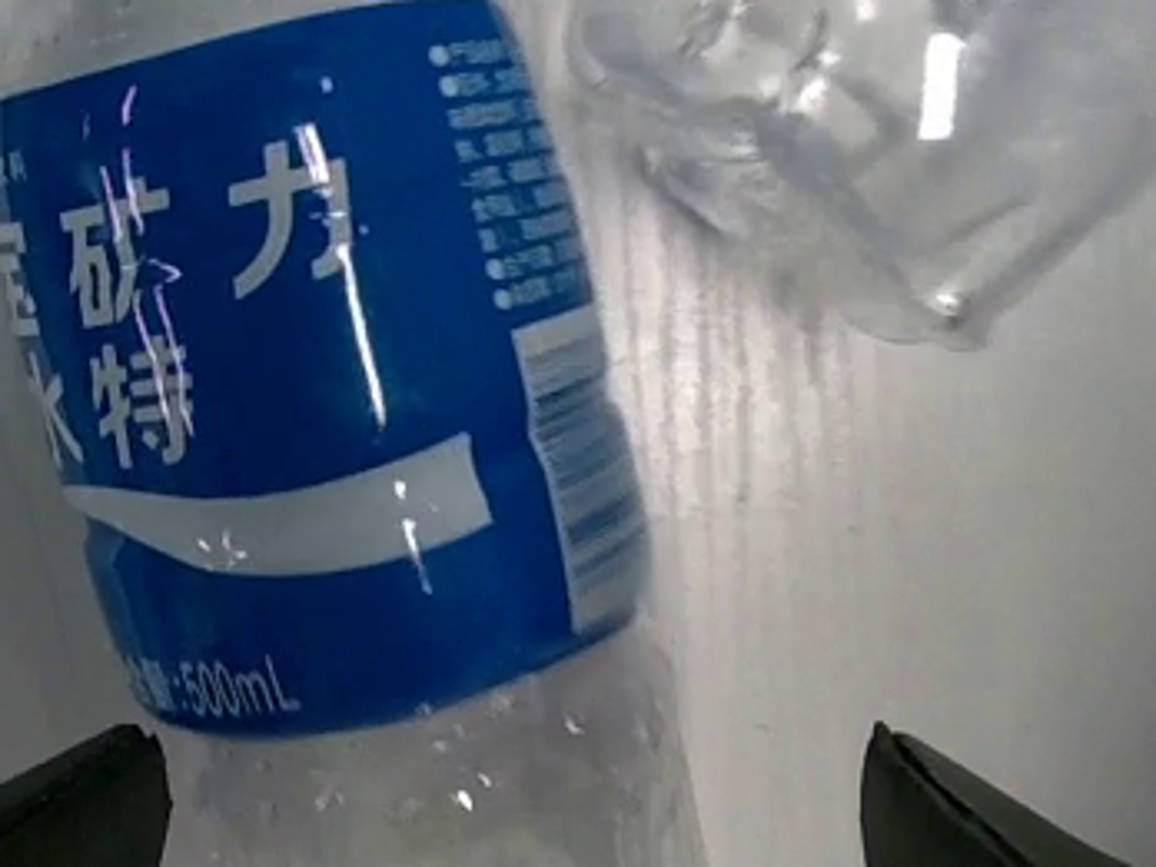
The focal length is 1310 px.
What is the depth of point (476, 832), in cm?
20.9
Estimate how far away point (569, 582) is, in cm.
13.9
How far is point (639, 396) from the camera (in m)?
0.193
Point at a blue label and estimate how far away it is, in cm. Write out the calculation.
Location: (293, 260)
Edge pixels: (235, 39), (404, 716)
Size in the image = sqrt((404 - 235)^2 + (716 - 39)^2) = 698 px
Real size: about 6.6 cm
Distance = focal length * real size / size in the image = 1310 * 6.6 / 698 = 12.4 cm
